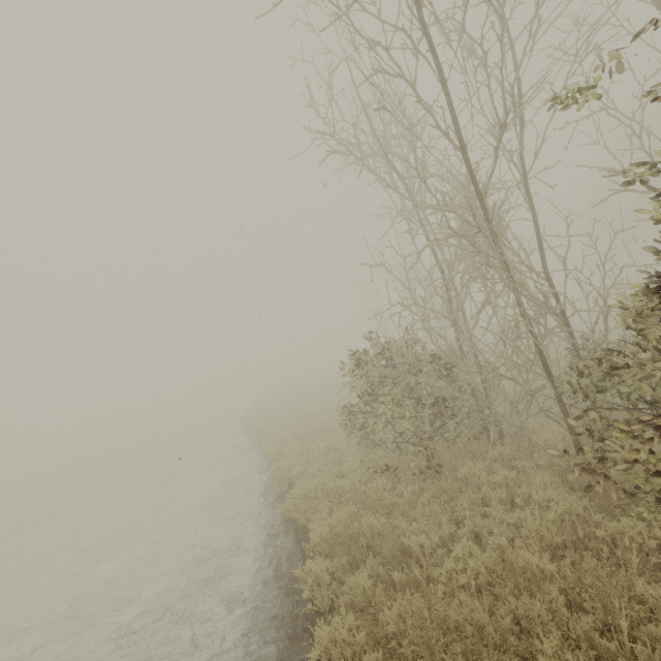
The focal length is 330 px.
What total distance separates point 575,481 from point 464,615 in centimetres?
386

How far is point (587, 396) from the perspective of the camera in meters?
4.97

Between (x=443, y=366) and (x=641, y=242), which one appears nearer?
(x=443, y=366)

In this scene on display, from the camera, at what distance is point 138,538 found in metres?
10.4

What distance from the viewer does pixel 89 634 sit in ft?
21.7

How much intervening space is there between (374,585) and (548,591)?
2191mm

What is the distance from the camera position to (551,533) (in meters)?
4.82

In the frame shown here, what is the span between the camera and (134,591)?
24.9 feet

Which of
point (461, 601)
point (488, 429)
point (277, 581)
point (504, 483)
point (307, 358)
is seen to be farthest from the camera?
point (307, 358)

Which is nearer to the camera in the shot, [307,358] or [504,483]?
[504,483]

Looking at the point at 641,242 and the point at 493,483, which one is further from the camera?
the point at 641,242

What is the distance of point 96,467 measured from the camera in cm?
2300

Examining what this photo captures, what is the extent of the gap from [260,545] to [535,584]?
5.54m

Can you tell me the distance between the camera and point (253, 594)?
5.98 metres

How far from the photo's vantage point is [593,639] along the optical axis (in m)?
3.47

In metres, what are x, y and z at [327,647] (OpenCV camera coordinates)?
(-0.03, 3.77, 3.93)

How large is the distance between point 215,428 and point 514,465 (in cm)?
2297

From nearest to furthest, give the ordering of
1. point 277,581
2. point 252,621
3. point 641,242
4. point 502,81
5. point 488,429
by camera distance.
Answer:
point 502,81 → point 252,621 → point 277,581 → point 488,429 → point 641,242

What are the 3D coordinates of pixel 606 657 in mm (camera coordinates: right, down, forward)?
(2860, 3384, 3422)

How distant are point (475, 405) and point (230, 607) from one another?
5630mm
